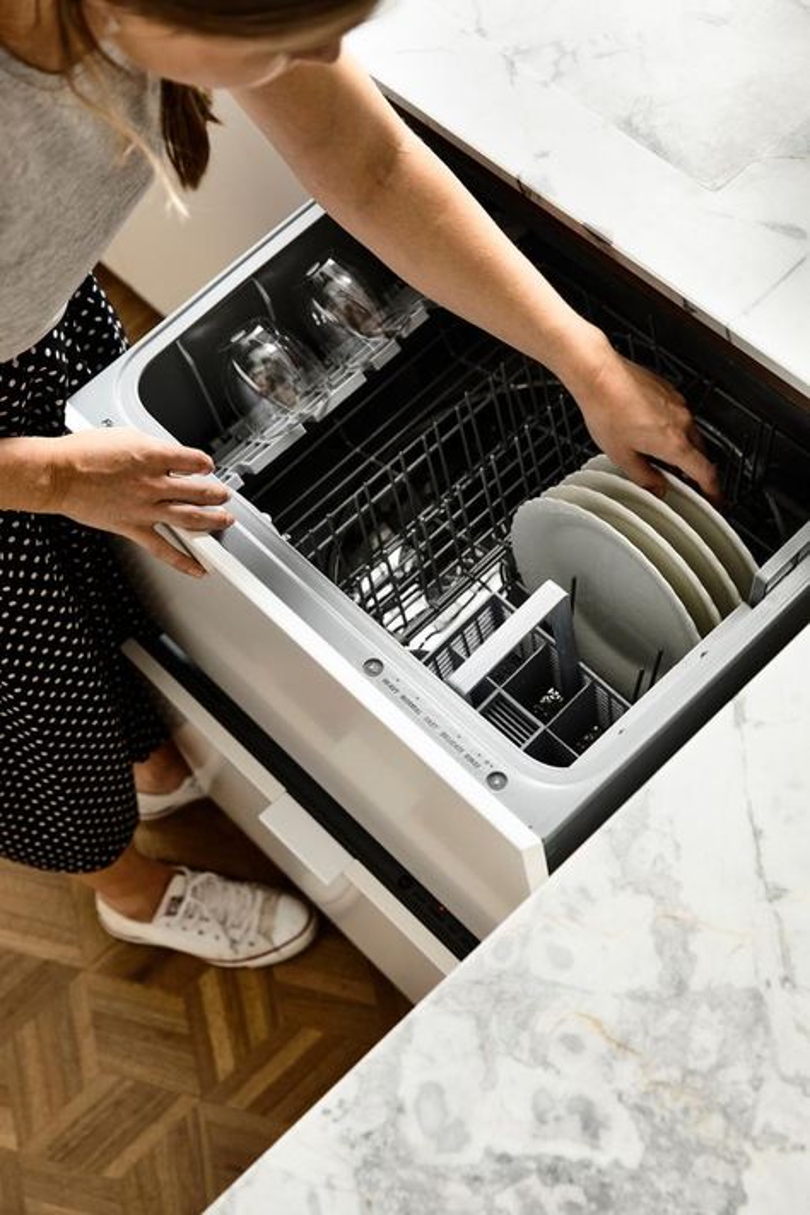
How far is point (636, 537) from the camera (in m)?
1.075
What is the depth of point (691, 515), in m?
1.098
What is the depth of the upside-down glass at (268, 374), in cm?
120.1
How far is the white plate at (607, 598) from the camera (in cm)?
113.0
